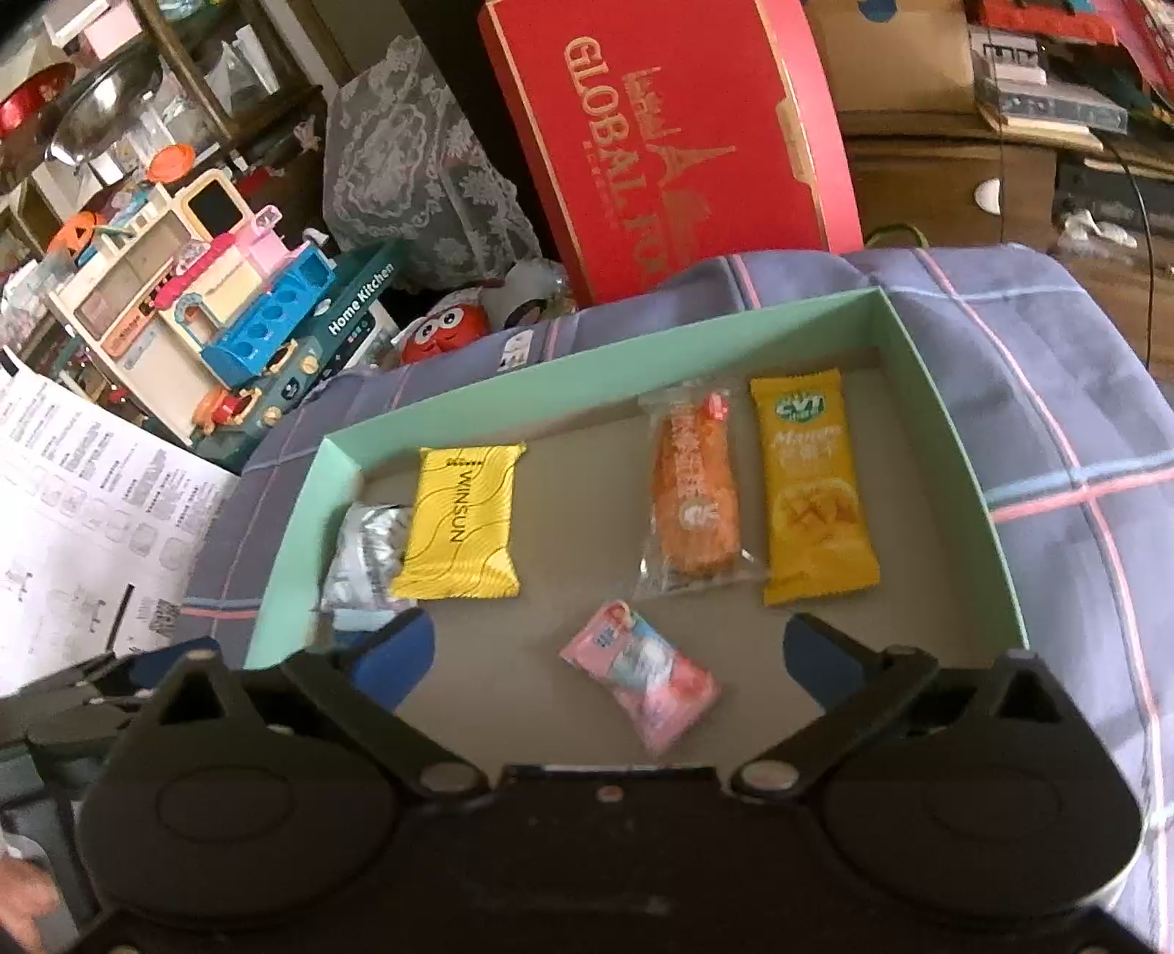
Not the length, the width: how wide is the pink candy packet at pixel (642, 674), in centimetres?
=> 3.4 centimetres, roughly.
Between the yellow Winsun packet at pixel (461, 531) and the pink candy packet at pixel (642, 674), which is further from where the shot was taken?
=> The yellow Winsun packet is further away.
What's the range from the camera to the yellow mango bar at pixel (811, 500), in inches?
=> It's about 9.5 inches away.
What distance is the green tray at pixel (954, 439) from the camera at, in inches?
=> It's about 7.4 inches away.
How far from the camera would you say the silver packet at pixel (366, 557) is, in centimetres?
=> The depth is 30.3 centimetres.
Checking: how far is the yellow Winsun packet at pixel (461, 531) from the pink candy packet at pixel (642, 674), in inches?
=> My estimate is 5.2 inches.
